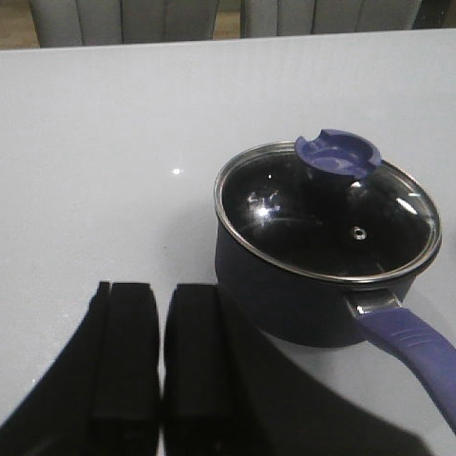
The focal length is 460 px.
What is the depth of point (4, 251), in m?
0.457
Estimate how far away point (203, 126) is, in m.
0.637
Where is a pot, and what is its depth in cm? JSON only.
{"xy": [339, 220], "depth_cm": 34.1}
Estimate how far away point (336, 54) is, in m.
0.820
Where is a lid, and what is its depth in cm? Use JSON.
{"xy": [318, 208], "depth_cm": 35.1}
